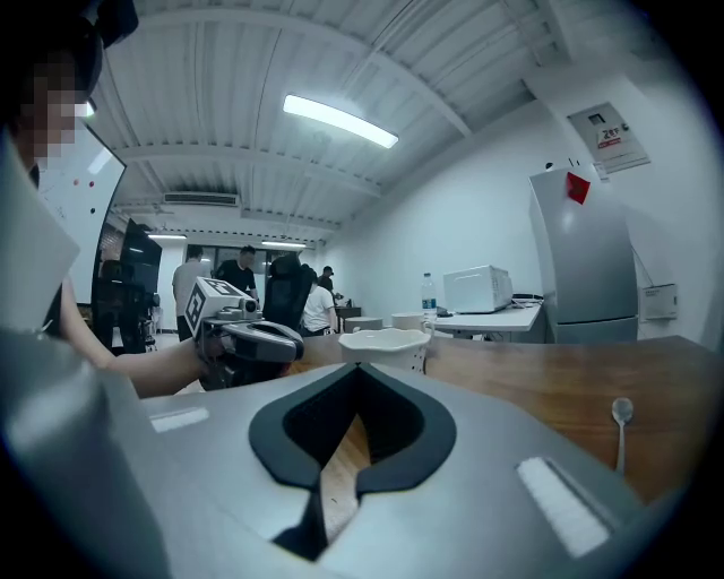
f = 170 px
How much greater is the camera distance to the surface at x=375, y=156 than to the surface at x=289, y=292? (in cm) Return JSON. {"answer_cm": 110}
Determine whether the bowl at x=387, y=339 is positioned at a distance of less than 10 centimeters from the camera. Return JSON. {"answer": false}
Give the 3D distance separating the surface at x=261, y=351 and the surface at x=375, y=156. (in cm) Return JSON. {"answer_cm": 274}
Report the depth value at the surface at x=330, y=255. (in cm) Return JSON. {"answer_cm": 409}
